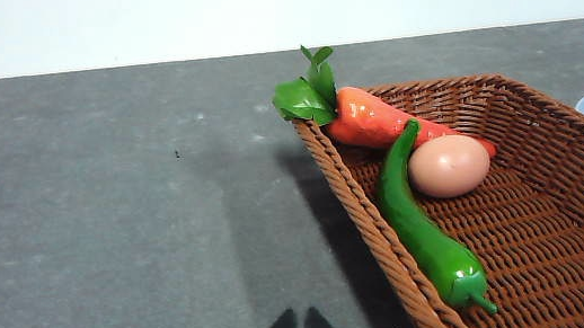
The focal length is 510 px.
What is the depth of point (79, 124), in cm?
54.4
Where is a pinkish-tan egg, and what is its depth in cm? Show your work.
Location: (447, 167)
Edges: (408, 166), (488, 166)
Span in the image = 488 - 408 = 80 px
Actual span ≈ 5.5 cm
Depth = focal length * actual span / span in the image = 510 * 5.5 / 80 = 35.1 cm
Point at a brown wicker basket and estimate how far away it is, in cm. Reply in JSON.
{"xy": [557, 223], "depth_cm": 34.8}
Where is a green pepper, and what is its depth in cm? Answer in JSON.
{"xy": [454, 271], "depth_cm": 25.6}
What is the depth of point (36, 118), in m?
0.559
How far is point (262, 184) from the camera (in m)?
0.431
